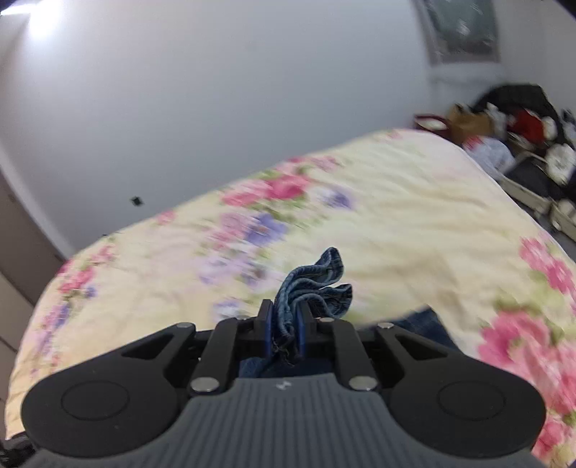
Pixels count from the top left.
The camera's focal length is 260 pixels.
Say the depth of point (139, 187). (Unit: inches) Roughly 81.4 inches.
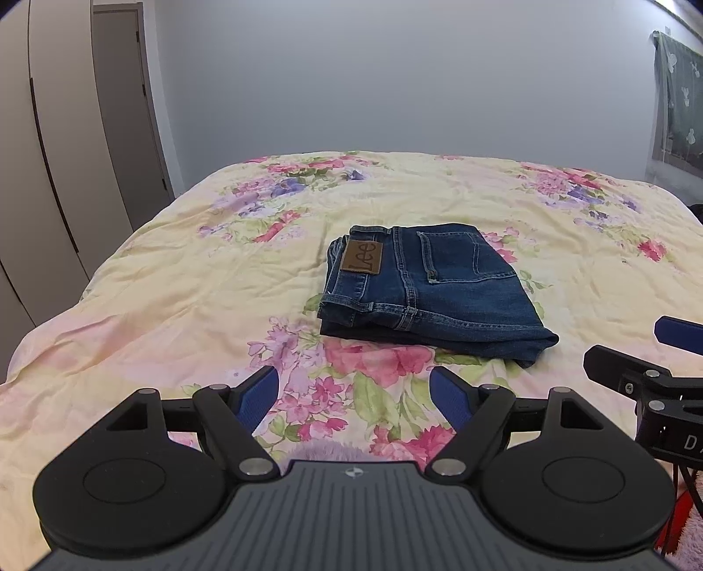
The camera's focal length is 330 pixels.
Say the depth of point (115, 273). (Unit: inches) Roughly 18.7 inches.
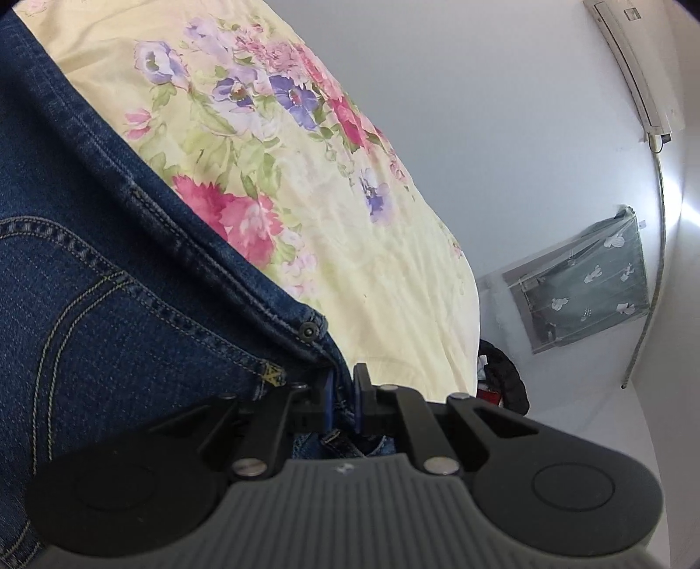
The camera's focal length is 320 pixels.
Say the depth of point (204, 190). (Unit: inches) Roughly 8.4 inches.
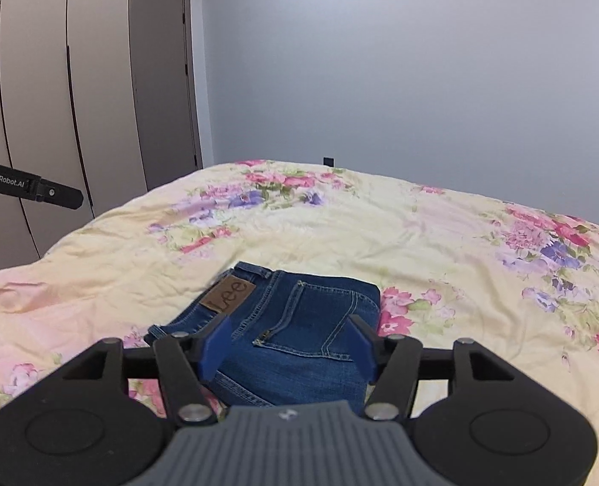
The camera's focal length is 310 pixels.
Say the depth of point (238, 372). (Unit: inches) Roughly 12.2 inches.
